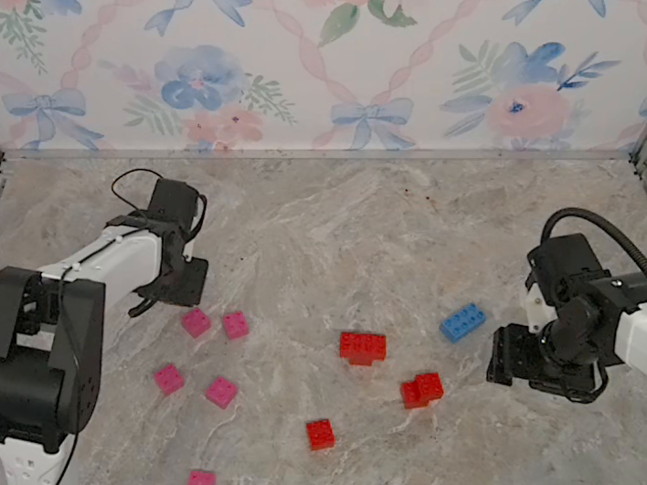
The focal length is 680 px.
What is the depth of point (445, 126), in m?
1.228
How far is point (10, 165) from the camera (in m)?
1.243
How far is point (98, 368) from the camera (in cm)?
59.6
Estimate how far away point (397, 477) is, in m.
0.874
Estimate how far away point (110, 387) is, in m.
0.952
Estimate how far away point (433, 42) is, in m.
1.091
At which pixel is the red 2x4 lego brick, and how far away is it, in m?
(356, 348), 0.951 m
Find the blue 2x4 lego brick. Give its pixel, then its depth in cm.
(462, 322), 99.3 cm
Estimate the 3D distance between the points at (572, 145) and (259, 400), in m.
0.761
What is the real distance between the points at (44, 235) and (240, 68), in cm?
42.4
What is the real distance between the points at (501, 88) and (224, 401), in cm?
69.4
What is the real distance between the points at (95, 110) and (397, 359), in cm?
66.4
